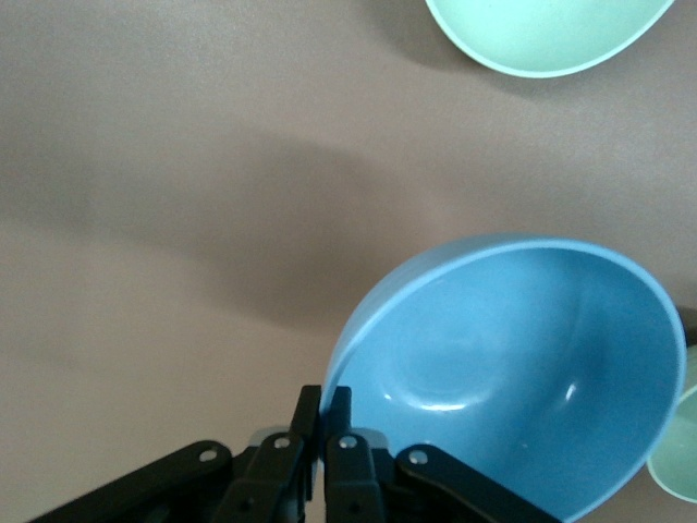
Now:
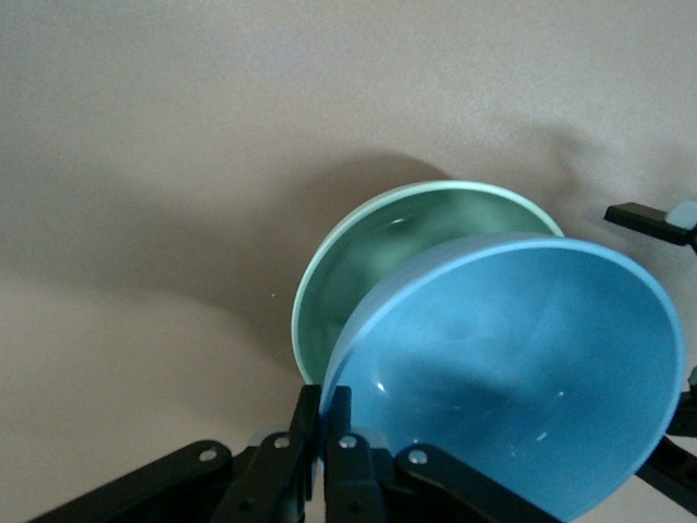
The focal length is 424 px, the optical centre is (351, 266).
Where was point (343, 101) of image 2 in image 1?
hidden
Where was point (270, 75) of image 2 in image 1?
hidden
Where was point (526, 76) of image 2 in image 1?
out of view
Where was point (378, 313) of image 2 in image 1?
moved
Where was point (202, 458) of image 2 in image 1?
on the gripper
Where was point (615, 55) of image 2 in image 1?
out of view
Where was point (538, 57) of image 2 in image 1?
out of view
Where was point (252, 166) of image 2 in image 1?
hidden
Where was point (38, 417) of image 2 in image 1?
hidden
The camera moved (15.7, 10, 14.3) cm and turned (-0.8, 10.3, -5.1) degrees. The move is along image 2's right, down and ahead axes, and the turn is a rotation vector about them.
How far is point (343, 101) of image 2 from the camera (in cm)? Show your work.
In image 1: hidden, so can't triangulate
Depth by eye ≈ 20.1 cm
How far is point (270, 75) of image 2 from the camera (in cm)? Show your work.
In image 1: hidden, so can't triangulate
Depth by eye ≈ 19.4 cm
